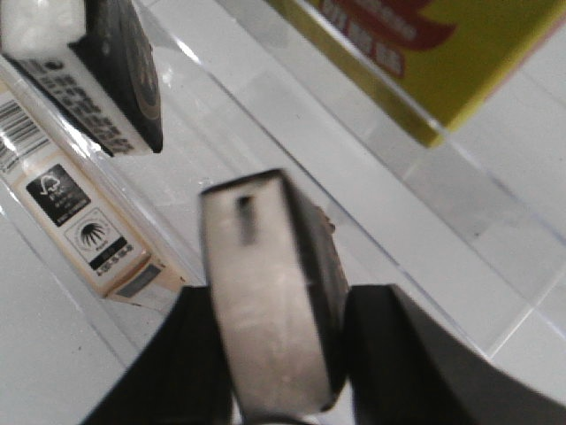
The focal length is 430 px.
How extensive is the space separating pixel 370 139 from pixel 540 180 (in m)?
0.184

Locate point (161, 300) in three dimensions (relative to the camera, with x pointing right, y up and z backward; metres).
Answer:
(-0.058, -0.048, -0.214)

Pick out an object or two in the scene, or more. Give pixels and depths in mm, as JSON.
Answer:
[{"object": "yellow nabati box", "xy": [425, 44], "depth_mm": 90}, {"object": "tissue", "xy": [265, 292], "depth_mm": 92}, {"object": "beige box", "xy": [80, 212], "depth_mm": 164}]

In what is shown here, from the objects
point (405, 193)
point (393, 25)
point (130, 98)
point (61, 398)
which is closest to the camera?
point (393, 25)

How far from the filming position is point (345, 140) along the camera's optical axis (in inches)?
10.83

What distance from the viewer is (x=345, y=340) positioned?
0.106 m

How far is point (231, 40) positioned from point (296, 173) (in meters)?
0.102

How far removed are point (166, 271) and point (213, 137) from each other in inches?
4.19

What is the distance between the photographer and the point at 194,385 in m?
0.081

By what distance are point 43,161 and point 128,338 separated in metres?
0.112

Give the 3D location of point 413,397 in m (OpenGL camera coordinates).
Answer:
(0.024, -0.036, -0.081)

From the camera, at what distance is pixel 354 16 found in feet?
0.334

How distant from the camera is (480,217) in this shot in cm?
15.5

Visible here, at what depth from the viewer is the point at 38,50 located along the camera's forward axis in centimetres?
11.8

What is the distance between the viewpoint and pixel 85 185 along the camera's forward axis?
0.168m

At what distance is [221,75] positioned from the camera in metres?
0.283

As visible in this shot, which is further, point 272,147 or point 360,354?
point 272,147
